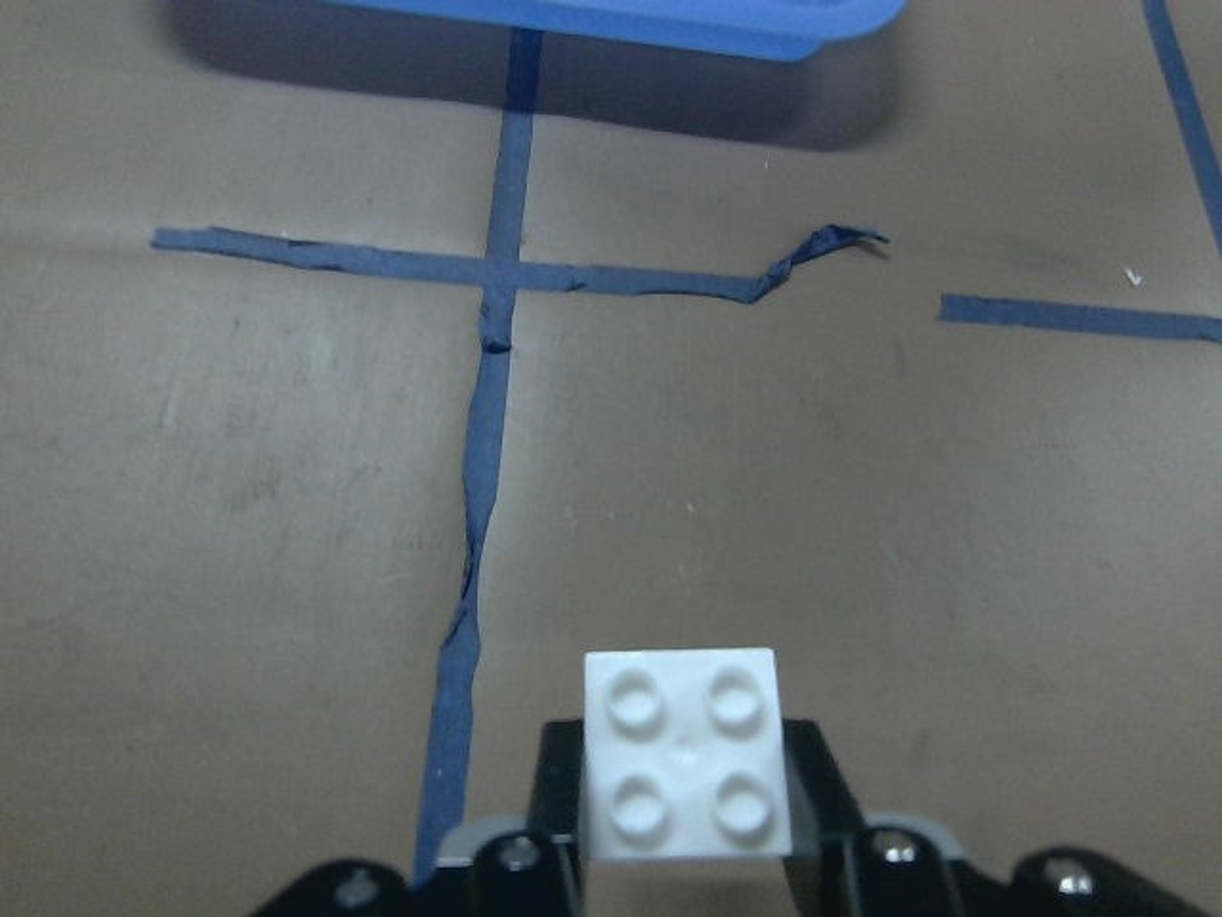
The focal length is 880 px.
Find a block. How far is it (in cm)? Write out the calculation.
Position in the image: (684, 753)
Edges: (683, 649), (686, 855)
Apparent size = √((686 − 683)² + (855 − 649)²) = 206 px
Real size ≈ 3.1 cm
Depth = focal length × real size / apparent size = 880 × 3.1 / 206 = 13.2 cm
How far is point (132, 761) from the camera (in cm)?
20.2
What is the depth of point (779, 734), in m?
0.139
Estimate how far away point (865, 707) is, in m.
0.221
